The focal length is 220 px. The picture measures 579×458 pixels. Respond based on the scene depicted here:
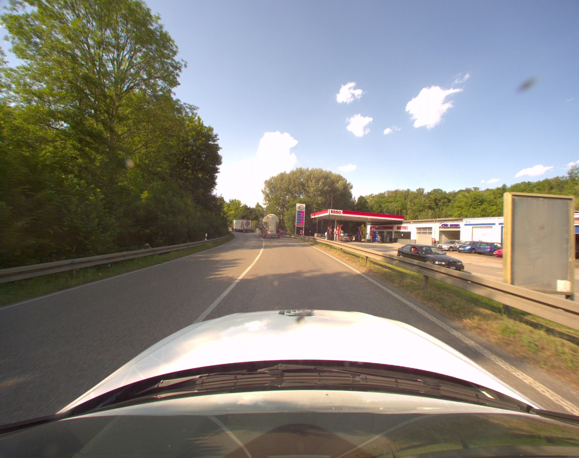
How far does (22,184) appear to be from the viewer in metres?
7.37

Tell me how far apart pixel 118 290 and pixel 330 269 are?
6.36m

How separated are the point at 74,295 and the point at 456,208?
88229 millimetres

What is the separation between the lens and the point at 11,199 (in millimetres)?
6912

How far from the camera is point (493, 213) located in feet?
210

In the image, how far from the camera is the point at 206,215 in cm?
2940

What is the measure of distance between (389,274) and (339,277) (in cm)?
158

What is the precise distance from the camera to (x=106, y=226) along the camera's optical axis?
30.5ft

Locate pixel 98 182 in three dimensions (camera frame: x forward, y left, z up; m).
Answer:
(14.16, 12.75, 2.91)

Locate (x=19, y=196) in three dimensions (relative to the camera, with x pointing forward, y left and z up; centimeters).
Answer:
(673, 850, 94)

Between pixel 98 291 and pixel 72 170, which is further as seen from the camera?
pixel 72 170

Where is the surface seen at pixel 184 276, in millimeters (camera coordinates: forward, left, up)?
(7083, 3577, -1580)

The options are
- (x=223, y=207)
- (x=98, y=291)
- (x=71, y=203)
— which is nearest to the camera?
(x=98, y=291)

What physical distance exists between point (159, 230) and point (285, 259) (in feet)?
29.2

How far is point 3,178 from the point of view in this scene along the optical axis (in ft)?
21.1

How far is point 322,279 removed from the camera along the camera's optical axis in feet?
21.3

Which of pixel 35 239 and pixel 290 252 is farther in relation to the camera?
pixel 290 252

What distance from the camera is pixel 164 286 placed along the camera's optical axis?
5926mm

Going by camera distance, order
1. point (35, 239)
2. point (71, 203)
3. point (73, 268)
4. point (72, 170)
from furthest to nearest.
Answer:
1. point (72, 170)
2. point (71, 203)
3. point (35, 239)
4. point (73, 268)

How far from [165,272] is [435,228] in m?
37.8

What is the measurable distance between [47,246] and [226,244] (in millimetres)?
14334

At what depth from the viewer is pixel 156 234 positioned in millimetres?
14445

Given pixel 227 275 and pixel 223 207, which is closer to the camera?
pixel 227 275
